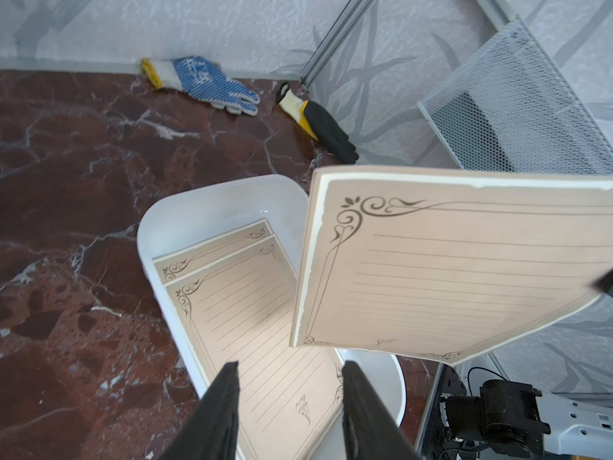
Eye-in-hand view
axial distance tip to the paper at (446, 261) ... 0.057 m.
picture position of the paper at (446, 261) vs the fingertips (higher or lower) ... Higher.
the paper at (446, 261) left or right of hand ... Right.
